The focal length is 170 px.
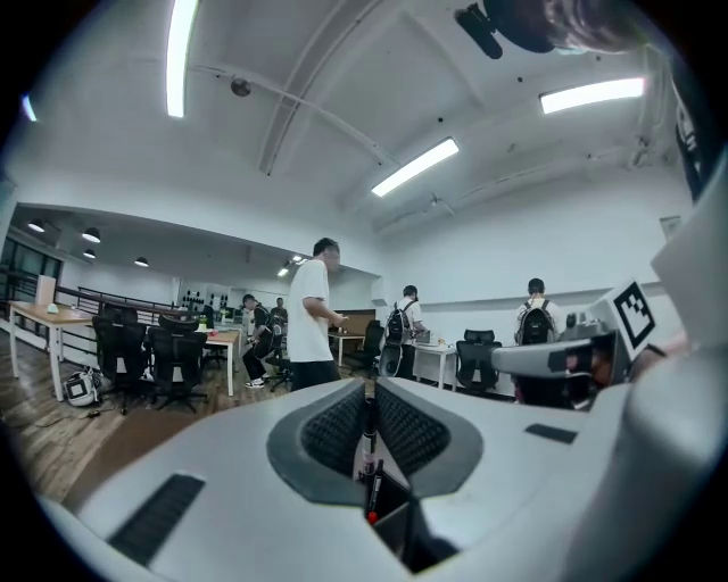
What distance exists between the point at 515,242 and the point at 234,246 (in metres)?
6.402

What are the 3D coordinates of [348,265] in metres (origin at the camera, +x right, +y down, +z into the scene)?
(-0.367, -0.525, 3.343)

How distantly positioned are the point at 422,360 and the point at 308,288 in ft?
9.615

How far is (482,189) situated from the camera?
2056 millimetres

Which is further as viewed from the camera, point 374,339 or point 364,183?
point 374,339

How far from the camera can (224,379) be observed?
2.092 meters

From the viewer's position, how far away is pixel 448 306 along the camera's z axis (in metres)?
2.830

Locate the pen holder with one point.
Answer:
(393, 524)

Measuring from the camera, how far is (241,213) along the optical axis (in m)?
2.172

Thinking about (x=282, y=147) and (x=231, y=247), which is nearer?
(x=282, y=147)

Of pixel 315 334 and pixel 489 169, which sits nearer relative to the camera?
pixel 315 334

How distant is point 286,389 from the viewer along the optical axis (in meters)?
2.239

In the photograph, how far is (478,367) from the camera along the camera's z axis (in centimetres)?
174.6

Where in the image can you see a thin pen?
(367, 426)

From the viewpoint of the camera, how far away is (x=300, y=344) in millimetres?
1017

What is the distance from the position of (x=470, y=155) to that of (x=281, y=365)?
402.9 cm

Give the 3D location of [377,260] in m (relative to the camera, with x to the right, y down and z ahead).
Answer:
(0.224, -0.702, 3.817)

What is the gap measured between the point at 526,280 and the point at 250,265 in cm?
618.2

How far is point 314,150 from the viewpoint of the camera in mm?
2113
